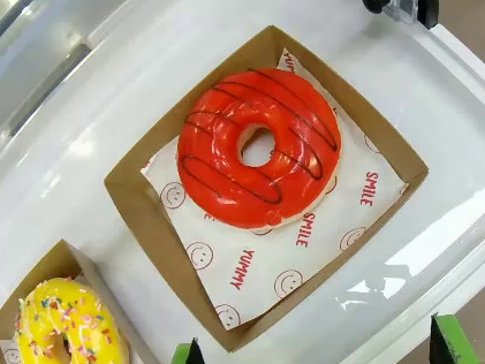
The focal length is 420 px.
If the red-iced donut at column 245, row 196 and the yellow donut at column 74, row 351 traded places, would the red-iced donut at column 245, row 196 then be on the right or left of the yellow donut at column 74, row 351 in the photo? left
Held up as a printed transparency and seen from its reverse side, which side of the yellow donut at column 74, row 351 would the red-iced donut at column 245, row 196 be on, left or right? left
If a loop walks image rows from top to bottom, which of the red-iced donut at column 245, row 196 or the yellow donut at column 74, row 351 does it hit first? the red-iced donut
